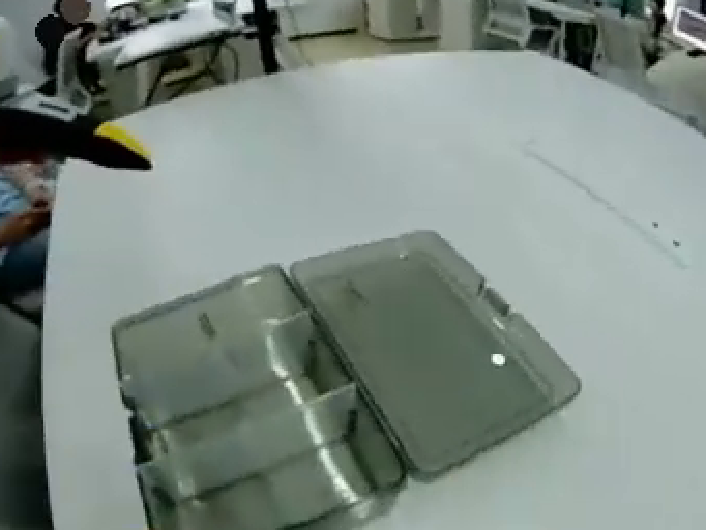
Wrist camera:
**Question:** For this image, determine the depth of the spot at pixel (168,491). Report lengths in metres.
**Answer:** Approximately 0.181 m

**Question:** Looking at this photo, would you say the spot at pixel (661,439) is nearer to the camera than the spot at pixel (54,324)? Reply YES or NO.
**Answer:** YES

**Question:** Say the depth of the spot at pixel (30,193). Report lengths in metres.
**Answer:** Approximately 0.886 m

**Question:** In this picture, how far from the camera is the spot at pixel (5,481) (metres)?
**Answer:** Approximately 0.181 m

**Question:** Can you tell how far the spot at pixel (243,96) is from the camera (metres)?
**Answer:** Approximately 0.695 m

**Question:** How far is the spot at pixel (661,439) away from the spot at pixel (5,481) (metres)?
**Answer:** Approximately 0.421 m

**Question:** Depth to the spot at pixel (131,477), please. Report lengths in metres.
**Answer:** Approximately 0.205 m

